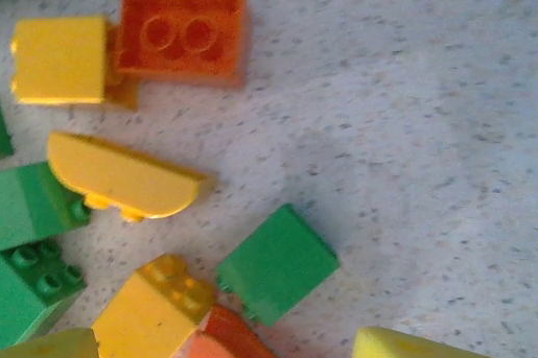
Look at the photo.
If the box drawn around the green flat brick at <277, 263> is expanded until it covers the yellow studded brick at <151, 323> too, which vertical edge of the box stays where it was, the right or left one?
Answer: Right.
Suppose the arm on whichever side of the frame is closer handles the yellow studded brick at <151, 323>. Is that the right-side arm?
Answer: No.
